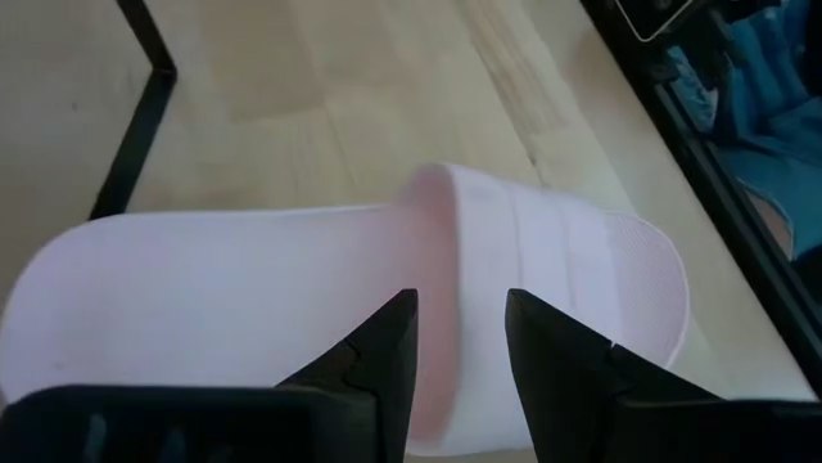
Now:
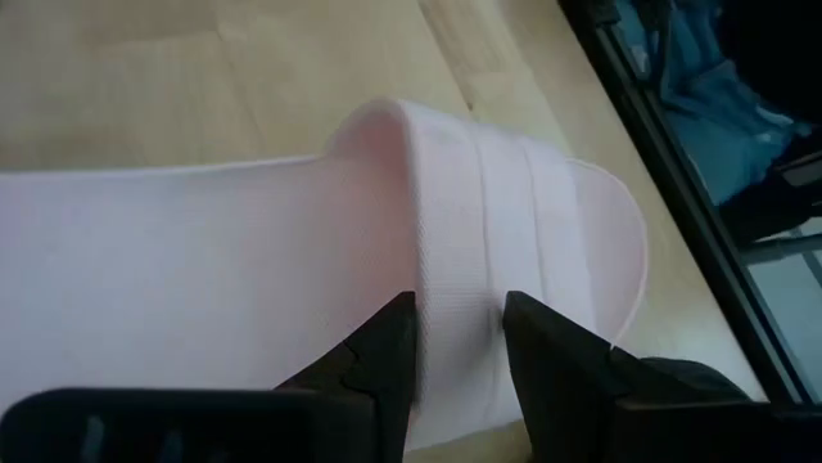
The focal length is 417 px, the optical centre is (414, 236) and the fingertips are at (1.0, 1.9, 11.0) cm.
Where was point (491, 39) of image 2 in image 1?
[553, 102]
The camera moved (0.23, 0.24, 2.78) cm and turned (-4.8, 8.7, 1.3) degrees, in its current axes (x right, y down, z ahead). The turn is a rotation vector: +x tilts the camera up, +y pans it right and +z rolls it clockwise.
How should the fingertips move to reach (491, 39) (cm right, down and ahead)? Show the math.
Match in image 1: (553, 102)
Lens distortion: small
With the camera's turn undone = (553, 102) rotated by (4.8, -8.7, -1.3) degrees = (485, 66)
Parallax in y = 66 − 39 = 27 px
Pixels from centre = 66 − 236 = -170 px
Depth = (focal length × move down − pixels from centre × move ahead) ÷ parallax = (417 × 0.24 − (-170) × 2.78) ÷ 27 = (100.08 − (-472.6)) ÷ 27 = 572.68 ÷ 27 = 21.2 cm
Right of the camera = (x − centre x) × depth ÷ focal length = (491 − 414) × 21.2 ÷ 417 = 3.9 cm
Down from the camera = (y − centre y) × depth ÷ focal length = (39 − 236) × 21.2 ÷ 417 = -10.0 cm
Offset = (right, down, depth) − fingertips = (3.9, -10.0, 21.2) − (1.0, 1.9, 11.0) = (2.9, -11.9, 10.2) cm
Would closing now pinch that exact spot? no
